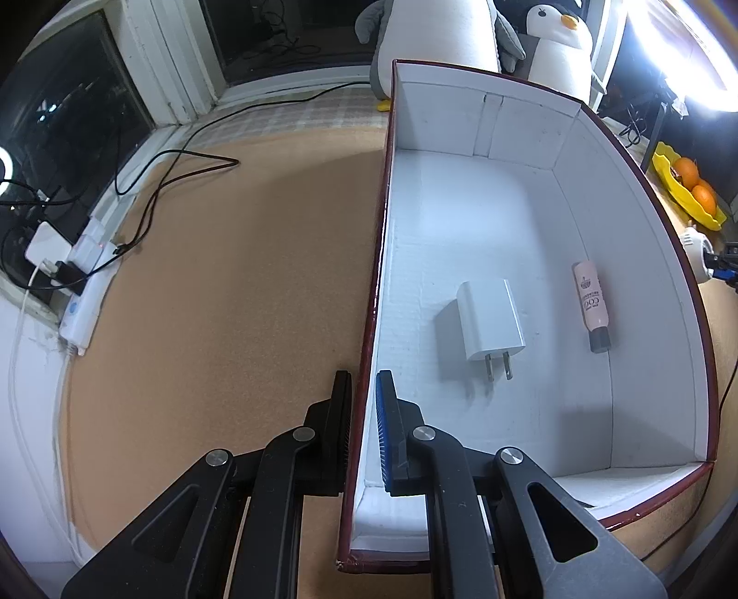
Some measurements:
what depth is the white charger at (489, 322) at
Answer in a sentence. Its depth is about 0.157 m.
what depth is pixel (262, 418) at
Answer in a sentence. Its depth is about 0.165 m.
what depth is the pink tube at (592, 306) at
Answer in a sentence. Its depth is about 0.165 m.
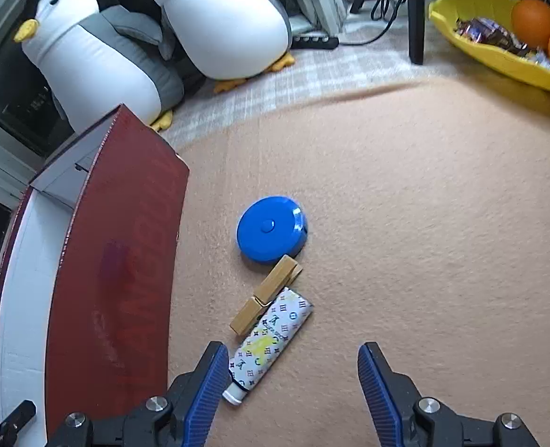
what depth is the box at (121, 276) at
Answer in a sentence. Its depth is about 0.176 m.
what depth is the tan mat at (456, 252) at
Answer in a sentence. Its depth is about 0.157 m.
what depth is the patterned lighter at (272, 344) at
Answer in a sentence. Its depth is about 0.163 m.
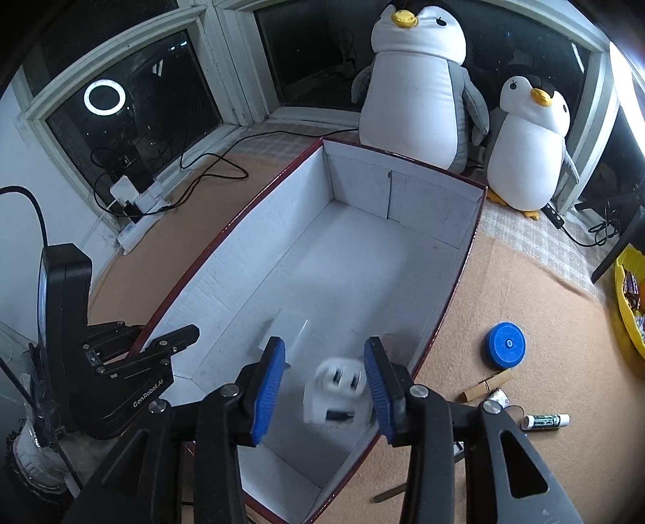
what depth is pixel (365, 461) at
Answer in a sentence. Its depth is about 0.183 m.
what depth is pixel (160, 315) at
Answer in a sentence. Its depth is about 0.176 m.
what depth is the blue cap at (507, 345) at
Answer in a sentence. Its depth is about 0.200 m.
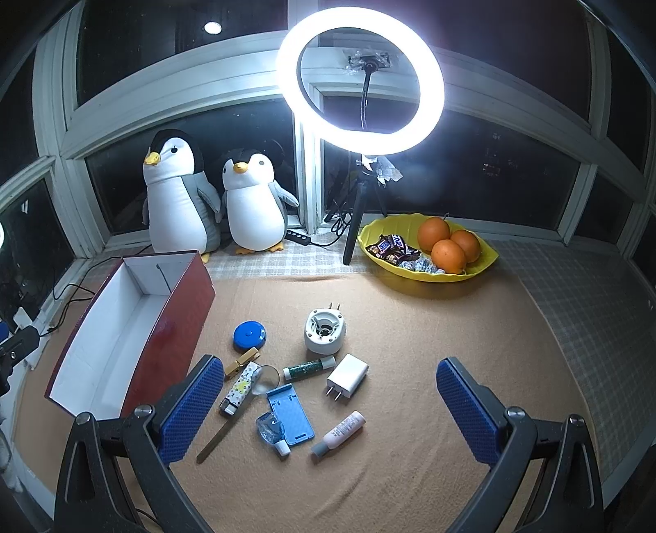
what depth is pixel (323, 377) at
Answer in a sentence. Its depth is about 0.327 m.
what depth is pixel (383, 495) at
Answer in a sentence. Its depth is about 0.208 m.
what depth is pixel (162, 186) at
Answer in a sentence. Its depth is about 0.400 m.
